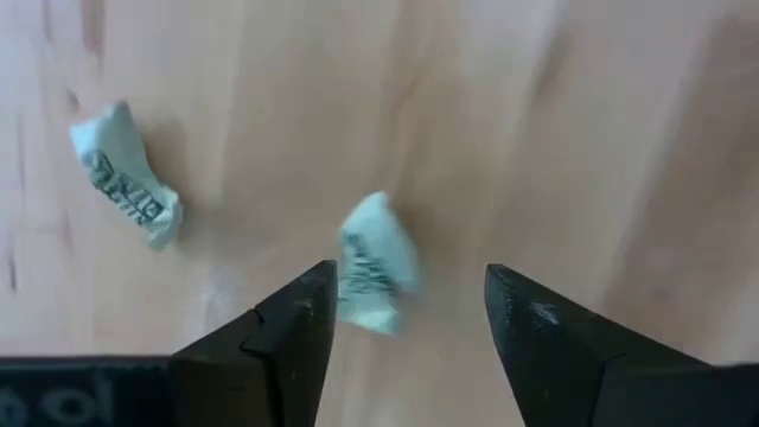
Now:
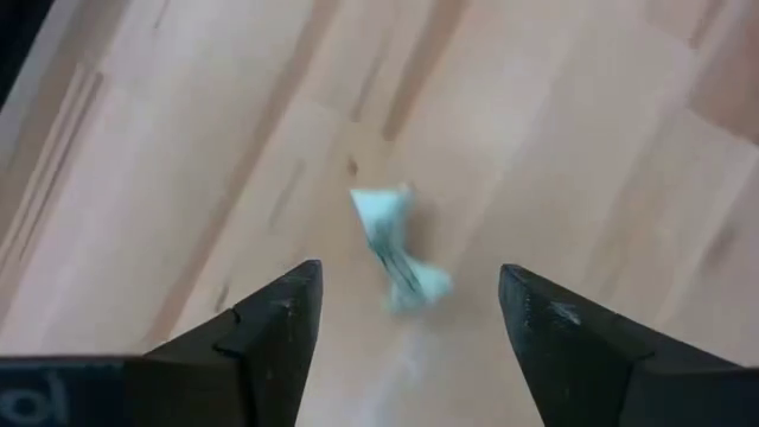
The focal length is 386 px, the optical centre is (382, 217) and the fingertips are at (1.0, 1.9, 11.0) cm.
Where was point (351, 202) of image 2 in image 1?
[71, 141]
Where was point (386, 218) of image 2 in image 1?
[91, 149]
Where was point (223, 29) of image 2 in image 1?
out of view
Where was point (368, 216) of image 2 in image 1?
[81, 152]
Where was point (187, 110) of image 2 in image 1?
out of view
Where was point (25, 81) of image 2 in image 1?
out of view
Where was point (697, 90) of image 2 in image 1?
out of view
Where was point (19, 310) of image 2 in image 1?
out of view
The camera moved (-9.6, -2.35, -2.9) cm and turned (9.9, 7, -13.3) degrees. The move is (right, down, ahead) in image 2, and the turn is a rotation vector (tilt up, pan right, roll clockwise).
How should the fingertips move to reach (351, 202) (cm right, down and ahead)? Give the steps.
Match in image 1: (71, 141)
Lens distortion: small
With the camera's turn undone = (71, 141) rotated by (-9.9, -7, 13.3) degrees = (20, 124)
Disparity in x = 20 − 351 = -331 px
Pixels from centre = 20 − 382 = -362 px
Depth = (focal length × move right − pixels from centre × move ahead) ÷ disparity = (386 × (-9.6) − (-362) × (-2.9)) ÷ (-331) = (-3705.6 − 1049.8) ÷ (-331) = -4755.4 ÷ (-331) = 14.4 cm
Right of the camera = (x − centre x) × depth ÷ focal length = (351 − 382) × 14.4 ÷ 386 = -1.2 cm
Down from the camera = (y − centre y) × depth ÷ focal length = (202 − 217) × 14.4 ÷ 386 = -0.6 cm
Offset = (right, down, depth) − fingertips = (-1.2, -0.6, 14.4) − (1.0, 1.9, 11.0) = (-2.2, -2.5, 3.4) cm
Between the fingers? no
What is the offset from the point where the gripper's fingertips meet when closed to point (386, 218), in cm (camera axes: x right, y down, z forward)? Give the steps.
Match in image 1: (91, 149)
Lens distortion: small
With the camera's turn undone = (91, 149) rotated by (-9.9, -7, 13.3) degrees = (39, 137)
Disparity in x = 39 − 386 = -347 px
Pixels from centre = 39 − 382 = -343 px
Depth = (focal length × move right − pixels from centre × move ahead) ÷ disparity = (386 × (-9.6) − (-343) × (-2.9)) ÷ (-347) = (-3705.6 − 994.7) ÷ (-347) = -4700.3 ÷ (-347) = 13.5 cm
Right of the camera = (x − centre x) × depth ÷ focal length = (386 − 382) × 13.5 ÷ 386 = 0.1 cm
Down from the camera = (y − centre y) × depth ÷ focal length = (218 − 217) × 13.5 ÷ 386 = 0.0 cm
Offset = (right, down, depth) − fingertips = (0.1, 0.0, 13.5) − (1.0, 1.9, 11.0) = (-0.9, -1.9, 2.5) cm
Between the fingers? no
